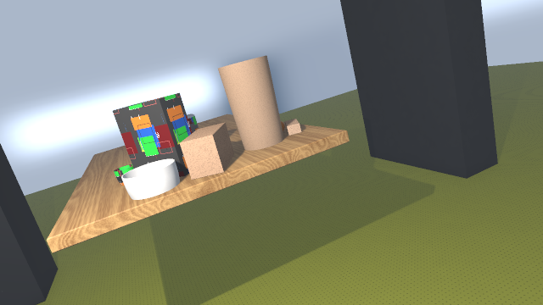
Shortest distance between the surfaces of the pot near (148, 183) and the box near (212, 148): 24 millimetres
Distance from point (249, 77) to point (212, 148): 201 millimetres
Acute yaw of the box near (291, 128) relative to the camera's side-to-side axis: 88°
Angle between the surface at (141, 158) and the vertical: 0°
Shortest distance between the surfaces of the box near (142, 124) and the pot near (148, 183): 8 millimetres
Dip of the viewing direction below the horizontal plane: 14°
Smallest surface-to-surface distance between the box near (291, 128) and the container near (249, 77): 16 millimetres
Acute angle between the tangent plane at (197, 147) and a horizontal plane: 90°
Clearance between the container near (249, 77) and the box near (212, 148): 28 millimetres
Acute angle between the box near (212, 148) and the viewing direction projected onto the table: 7°
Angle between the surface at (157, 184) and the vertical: 4°
